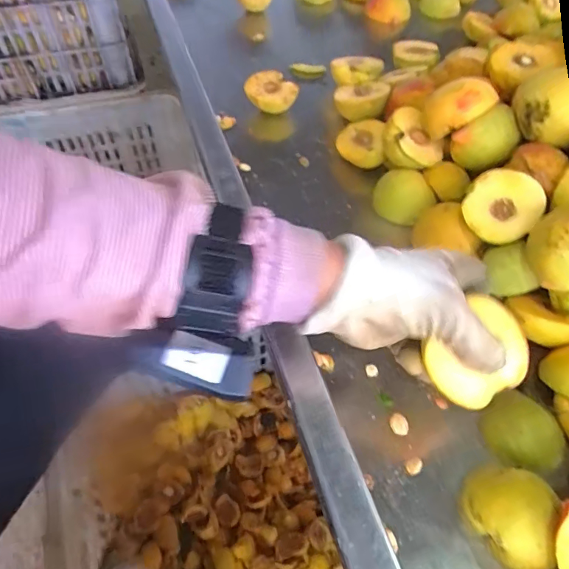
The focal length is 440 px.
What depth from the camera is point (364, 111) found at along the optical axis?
1.901 ft

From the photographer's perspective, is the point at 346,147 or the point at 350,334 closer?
the point at 350,334

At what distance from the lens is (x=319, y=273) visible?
0.249m

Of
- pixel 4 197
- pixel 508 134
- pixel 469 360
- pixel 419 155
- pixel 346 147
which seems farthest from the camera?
pixel 346 147

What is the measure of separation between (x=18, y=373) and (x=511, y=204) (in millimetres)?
447

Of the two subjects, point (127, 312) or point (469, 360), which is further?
point (469, 360)

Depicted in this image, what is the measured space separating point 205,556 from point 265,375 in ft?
0.841

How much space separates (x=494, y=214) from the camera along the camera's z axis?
38.8 cm

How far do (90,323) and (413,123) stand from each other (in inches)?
15.91

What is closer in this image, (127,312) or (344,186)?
(127,312)

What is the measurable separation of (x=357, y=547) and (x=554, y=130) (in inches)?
15.31

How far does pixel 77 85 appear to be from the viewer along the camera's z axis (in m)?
1.003

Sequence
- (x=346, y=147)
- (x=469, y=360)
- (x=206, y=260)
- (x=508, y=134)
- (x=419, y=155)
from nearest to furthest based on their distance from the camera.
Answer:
(x=206, y=260) < (x=469, y=360) < (x=508, y=134) < (x=419, y=155) < (x=346, y=147)

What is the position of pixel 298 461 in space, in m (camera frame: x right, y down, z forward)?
(0.022, 0.266, 0.657)

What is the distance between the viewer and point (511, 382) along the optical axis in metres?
0.286

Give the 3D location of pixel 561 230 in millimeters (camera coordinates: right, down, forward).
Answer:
(209, -41, 330)

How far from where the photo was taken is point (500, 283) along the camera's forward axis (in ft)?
1.271

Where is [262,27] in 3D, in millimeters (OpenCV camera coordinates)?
(-53, -606, 1033)

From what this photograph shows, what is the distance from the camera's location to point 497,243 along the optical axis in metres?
0.390

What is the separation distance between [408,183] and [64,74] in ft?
2.879

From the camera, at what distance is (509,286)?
384mm

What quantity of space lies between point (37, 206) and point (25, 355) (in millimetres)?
230

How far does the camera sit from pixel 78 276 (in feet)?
0.678
